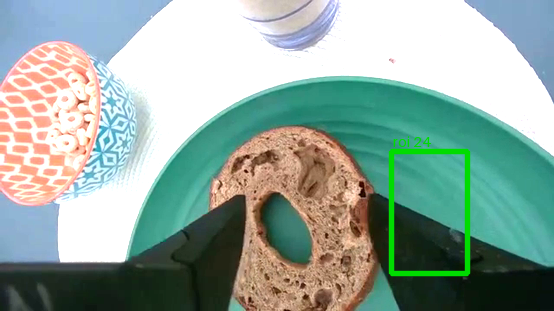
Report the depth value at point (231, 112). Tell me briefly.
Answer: Estimated at 166 mm.
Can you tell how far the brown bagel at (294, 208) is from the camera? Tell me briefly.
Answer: I'd say 155 mm.
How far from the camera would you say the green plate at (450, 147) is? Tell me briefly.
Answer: Around 142 mm.
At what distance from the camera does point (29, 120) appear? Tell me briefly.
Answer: It's about 231 mm away.
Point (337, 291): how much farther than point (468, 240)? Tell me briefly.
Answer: Looks like 73 mm.
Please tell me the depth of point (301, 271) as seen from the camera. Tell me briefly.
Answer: The depth is 148 mm.
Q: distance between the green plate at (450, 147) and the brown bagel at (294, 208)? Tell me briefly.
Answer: About 87 mm, straight-line.
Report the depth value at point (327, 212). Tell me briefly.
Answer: Close to 145 mm.
